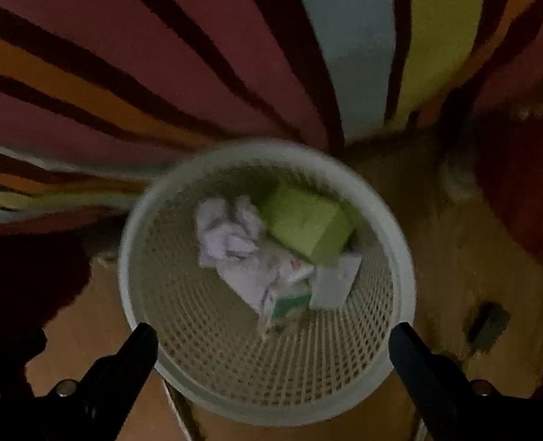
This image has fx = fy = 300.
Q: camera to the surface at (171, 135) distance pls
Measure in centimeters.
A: Approx. 15.8cm
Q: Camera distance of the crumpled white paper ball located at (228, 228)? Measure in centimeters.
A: Approx. 27.7cm
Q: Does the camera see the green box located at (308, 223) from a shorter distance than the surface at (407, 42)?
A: No
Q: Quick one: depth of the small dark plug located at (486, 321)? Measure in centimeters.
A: Approx. 35.5cm
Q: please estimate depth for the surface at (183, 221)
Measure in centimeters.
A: Approx. 29.3cm
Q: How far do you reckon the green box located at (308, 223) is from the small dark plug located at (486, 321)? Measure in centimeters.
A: Approx. 33.8cm
